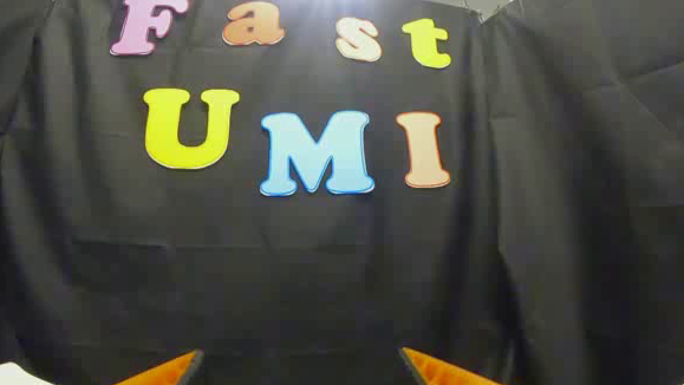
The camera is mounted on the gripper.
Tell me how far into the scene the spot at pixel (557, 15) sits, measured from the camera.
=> It's about 105.1 centimeters away.
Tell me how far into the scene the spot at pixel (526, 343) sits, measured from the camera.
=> It's about 92.4 centimeters away.
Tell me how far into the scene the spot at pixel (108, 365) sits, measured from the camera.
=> It's about 91.3 centimeters away.
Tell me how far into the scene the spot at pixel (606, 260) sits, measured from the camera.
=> It's about 79.7 centimeters away.
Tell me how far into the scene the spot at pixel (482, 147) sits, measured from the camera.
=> It's about 124.5 centimeters away.
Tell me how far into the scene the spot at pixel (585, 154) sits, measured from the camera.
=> It's about 92.7 centimeters away.
